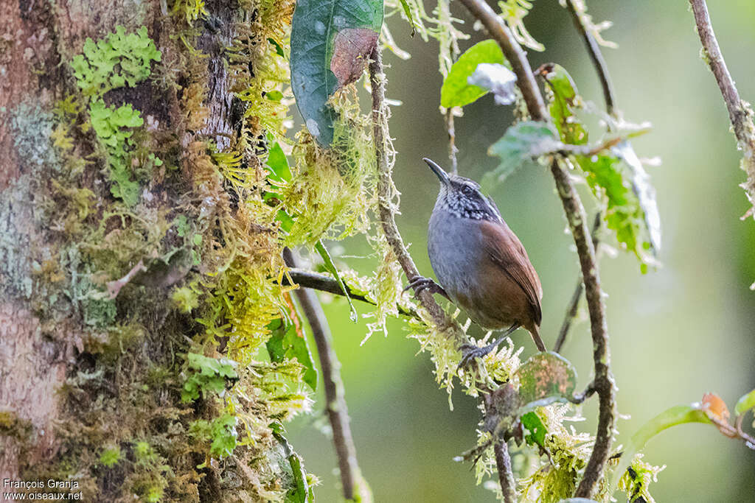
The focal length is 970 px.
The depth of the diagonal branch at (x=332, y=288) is 408 millimetres.
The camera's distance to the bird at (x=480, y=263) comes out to 490 millimetres.
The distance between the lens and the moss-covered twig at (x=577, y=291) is 410 millimetres.
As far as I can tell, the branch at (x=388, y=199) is 402 millimetres from the camera.
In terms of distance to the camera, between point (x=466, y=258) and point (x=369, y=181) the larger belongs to point (x=466, y=258).
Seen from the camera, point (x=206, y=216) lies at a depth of 343 millimetres.
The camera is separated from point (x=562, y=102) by 334 millimetres.
